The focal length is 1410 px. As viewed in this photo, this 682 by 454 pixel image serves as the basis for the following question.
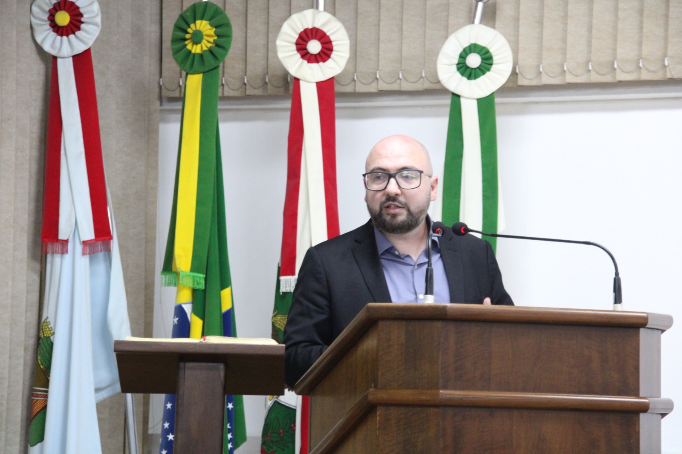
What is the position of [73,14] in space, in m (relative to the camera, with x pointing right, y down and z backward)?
(-1.13, -0.90, -5.95)

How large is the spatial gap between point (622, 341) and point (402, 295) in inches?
73.2

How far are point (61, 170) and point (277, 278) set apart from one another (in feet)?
3.61

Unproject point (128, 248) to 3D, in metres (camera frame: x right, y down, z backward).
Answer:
(-1.04, 0.10, -6.85)

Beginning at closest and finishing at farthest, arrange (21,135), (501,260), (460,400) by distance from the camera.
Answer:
(460,400), (21,135), (501,260)

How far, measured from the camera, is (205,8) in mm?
6181

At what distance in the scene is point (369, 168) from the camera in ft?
15.5

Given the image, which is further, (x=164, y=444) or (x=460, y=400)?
(x=164, y=444)

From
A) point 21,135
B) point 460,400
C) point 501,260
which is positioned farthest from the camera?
point 501,260

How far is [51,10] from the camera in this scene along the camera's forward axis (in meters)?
5.90

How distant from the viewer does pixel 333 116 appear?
6.33 meters

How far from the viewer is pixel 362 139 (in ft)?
23.3

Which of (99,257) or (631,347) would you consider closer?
(631,347)

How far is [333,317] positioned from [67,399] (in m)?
1.66

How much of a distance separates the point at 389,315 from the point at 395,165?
2.13 m

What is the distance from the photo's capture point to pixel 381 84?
7.01 metres

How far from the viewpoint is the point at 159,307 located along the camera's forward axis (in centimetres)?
727

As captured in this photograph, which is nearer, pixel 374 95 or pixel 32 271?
pixel 32 271

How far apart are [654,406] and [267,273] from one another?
183 inches

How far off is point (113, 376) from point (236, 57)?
6.62 feet

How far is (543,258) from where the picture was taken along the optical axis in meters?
6.76

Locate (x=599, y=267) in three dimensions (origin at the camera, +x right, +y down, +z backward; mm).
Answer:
(1220, 192, -6635)

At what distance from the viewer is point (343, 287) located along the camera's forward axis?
175 inches
